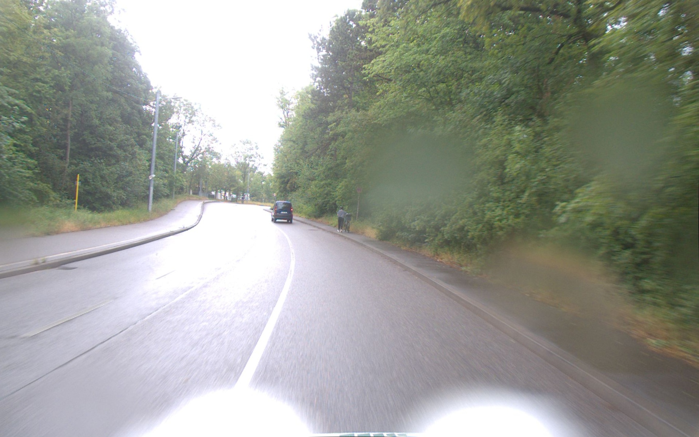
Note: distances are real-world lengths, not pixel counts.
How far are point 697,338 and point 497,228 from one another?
7058mm

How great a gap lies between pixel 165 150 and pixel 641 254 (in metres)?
65.3

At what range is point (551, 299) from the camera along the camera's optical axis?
9.87m

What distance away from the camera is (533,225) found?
12.6m

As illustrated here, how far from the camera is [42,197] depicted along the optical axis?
111 ft

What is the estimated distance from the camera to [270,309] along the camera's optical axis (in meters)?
9.53

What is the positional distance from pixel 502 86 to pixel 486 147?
1939mm

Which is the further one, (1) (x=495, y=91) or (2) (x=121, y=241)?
(2) (x=121, y=241)

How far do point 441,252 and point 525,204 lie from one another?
6.28 metres

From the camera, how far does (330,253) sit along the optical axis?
70.5ft

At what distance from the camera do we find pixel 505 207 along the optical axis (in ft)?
43.5

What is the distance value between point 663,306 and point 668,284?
1.31 meters

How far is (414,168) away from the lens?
23.3m

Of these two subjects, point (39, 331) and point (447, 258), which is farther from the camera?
point (447, 258)

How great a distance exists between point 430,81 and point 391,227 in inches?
309

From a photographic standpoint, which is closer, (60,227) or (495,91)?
(495,91)

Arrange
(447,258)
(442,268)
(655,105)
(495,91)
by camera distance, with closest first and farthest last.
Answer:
(655,105) → (442,268) → (495,91) → (447,258)

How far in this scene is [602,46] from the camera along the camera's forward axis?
673 centimetres

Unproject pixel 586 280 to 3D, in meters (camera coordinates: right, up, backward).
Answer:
(3.91, -1.05, -9.94)

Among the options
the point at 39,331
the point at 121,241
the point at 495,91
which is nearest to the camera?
the point at 39,331

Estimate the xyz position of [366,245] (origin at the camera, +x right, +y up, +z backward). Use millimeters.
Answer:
(489, -1262, -25430)

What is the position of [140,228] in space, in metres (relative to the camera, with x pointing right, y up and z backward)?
(-11.31, -0.66, -30.91)

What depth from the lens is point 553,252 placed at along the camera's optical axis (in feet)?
33.6
